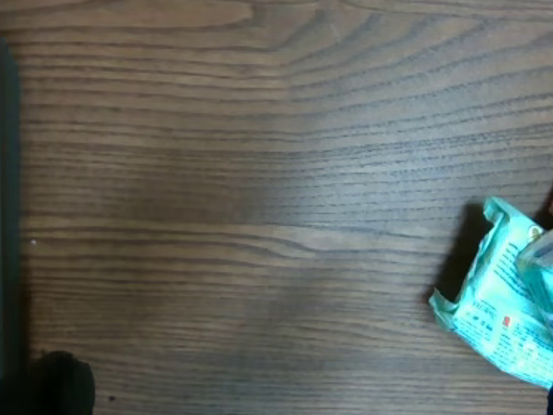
1. Could you estimate how far the point at (338, 37) is from the camera? Give it in millimetres.
268 millimeters.
2. Depth estimate for the point at (274, 70), please. Give it in millimetres.
269 millimeters.
3. Straight-line distance, the point at (241, 45) to the point at (138, 153)? Give it in millimetres.
82 millimeters.
